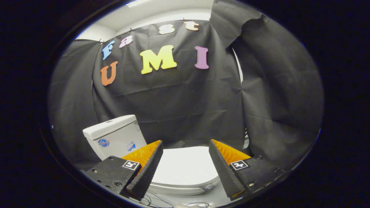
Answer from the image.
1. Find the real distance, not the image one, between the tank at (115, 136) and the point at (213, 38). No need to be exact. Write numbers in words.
one hundred forty centimetres
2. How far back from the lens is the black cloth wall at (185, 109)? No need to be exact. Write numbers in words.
one hundred five centimetres
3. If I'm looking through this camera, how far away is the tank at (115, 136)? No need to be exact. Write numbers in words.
thirty-one centimetres
